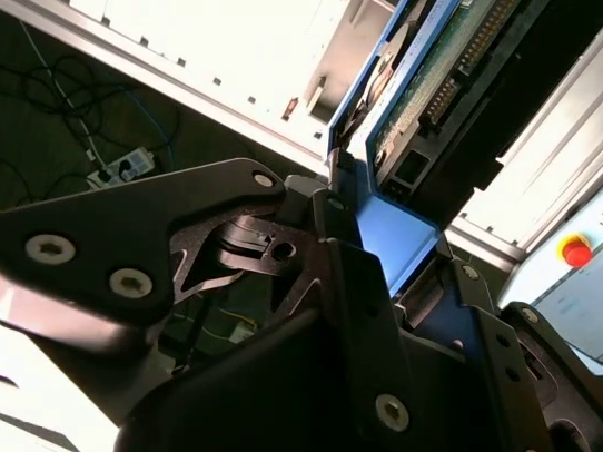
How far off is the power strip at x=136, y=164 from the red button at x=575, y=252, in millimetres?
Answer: 1311 mm
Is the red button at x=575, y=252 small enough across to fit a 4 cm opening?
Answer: Yep
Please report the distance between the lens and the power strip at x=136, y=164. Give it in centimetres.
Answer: 139.6 cm
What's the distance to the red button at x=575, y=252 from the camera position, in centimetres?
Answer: 49.3 cm
